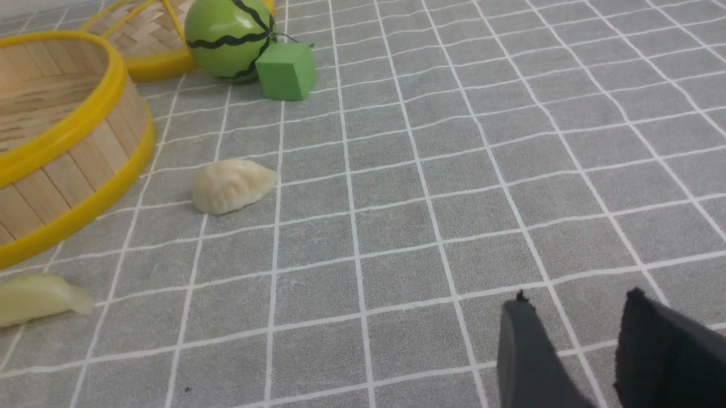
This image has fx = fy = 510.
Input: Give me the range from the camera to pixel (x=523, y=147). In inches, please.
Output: approx. 14 inches
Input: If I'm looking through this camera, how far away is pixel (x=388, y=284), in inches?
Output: approx. 11 inches
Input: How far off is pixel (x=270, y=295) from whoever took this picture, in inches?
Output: approx. 12 inches
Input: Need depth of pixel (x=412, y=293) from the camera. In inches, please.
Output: approx. 11 inches
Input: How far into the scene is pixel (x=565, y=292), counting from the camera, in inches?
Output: approx. 11 inches
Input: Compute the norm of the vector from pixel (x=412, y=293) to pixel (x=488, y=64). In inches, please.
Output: approx. 10 inches
